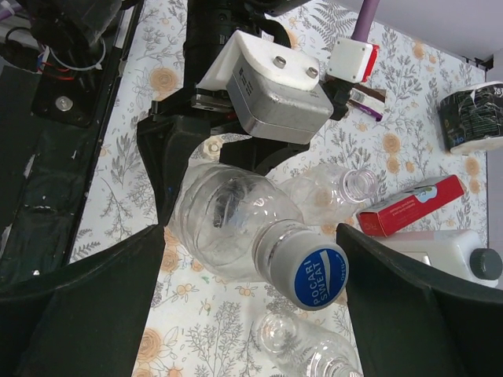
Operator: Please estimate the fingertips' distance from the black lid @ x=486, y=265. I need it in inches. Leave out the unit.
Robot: 13.1
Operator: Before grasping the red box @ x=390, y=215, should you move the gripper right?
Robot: yes
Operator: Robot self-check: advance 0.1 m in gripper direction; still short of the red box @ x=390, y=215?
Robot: yes
